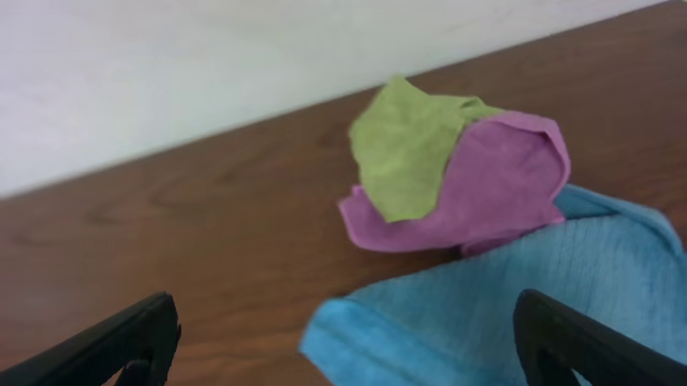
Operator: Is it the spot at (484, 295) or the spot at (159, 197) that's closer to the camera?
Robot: The spot at (484, 295)
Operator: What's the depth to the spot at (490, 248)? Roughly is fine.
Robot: 30 centimetres
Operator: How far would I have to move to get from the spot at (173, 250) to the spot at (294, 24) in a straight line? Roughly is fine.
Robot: 32 centimetres
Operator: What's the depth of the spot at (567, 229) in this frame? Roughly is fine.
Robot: 28 centimetres
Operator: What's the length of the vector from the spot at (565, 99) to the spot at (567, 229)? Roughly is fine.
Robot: 22 centimetres
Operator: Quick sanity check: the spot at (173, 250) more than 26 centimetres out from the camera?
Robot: Yes
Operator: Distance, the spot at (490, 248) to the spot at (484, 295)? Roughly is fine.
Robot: 4 centimetres
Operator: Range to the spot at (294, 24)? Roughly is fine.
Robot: 45 centimetres
